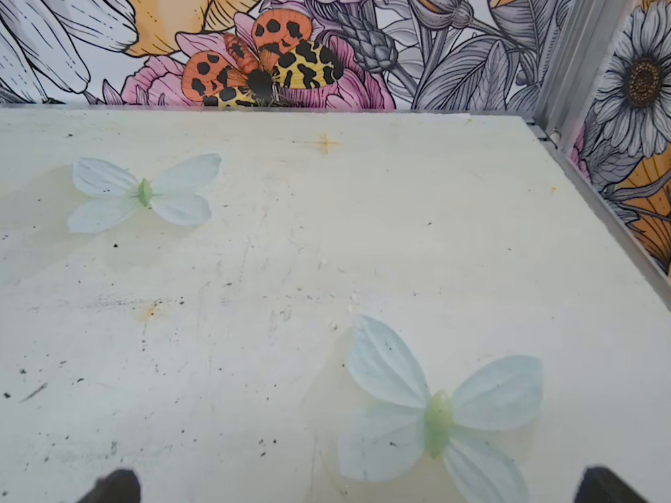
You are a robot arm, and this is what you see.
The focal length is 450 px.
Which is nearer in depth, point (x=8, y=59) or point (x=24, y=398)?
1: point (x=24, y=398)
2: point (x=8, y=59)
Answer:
1: point (x=24, y=398)
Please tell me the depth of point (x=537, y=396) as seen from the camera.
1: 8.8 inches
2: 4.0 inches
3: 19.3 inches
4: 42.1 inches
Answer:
1: 8.8 inches
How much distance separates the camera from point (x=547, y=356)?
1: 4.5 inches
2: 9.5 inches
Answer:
2: 9.5 inches
